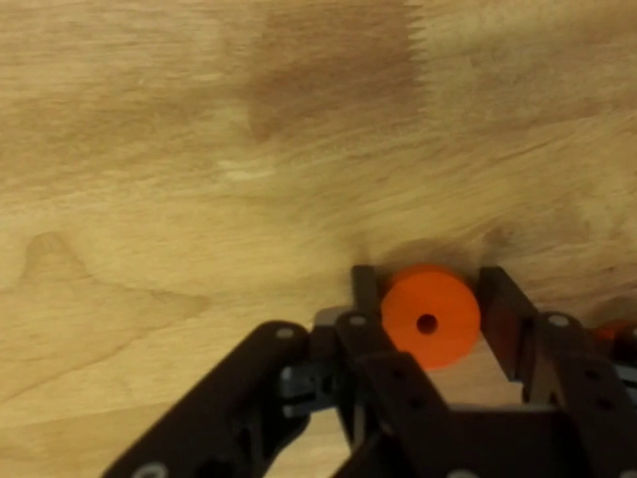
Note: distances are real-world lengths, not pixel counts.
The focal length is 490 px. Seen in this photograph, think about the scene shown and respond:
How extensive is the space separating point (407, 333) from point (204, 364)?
7.6 cm

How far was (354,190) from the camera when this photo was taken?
16.4cm

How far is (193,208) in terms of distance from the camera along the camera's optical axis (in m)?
0.168

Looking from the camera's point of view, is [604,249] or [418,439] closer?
[418,439]

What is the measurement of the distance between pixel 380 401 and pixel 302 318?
8.9 cm

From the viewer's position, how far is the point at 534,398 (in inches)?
4.50

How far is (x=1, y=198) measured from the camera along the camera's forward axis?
0.562 ft

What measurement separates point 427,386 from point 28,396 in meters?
0.165

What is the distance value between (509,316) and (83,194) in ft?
0.469

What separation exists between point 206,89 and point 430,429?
0.125 meters

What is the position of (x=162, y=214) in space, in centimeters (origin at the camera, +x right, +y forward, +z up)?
(-5.3, 16.9, 0.9)

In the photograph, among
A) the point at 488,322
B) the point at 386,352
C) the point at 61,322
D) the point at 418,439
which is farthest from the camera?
the point at 61,322

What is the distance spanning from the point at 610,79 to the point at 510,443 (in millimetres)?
124

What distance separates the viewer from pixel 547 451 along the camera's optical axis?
0.083 metres

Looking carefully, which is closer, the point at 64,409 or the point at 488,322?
the point at 488,322

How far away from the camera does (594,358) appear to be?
99 mm

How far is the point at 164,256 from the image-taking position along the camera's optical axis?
0.566 feet

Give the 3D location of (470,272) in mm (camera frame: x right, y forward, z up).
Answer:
(53, 168, -12)

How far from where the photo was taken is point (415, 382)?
93mm

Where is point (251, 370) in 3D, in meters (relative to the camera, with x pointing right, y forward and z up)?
(-0.014, 0.104, -0.028)

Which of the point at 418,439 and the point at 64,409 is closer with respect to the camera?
the point at 418,439

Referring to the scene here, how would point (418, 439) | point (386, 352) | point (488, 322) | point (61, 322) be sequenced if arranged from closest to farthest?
1. point (418, 439)
2. point (386, 352)
3. point (488, 322)
4. point (61, 322)

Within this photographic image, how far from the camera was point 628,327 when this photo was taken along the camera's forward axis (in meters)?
0.118
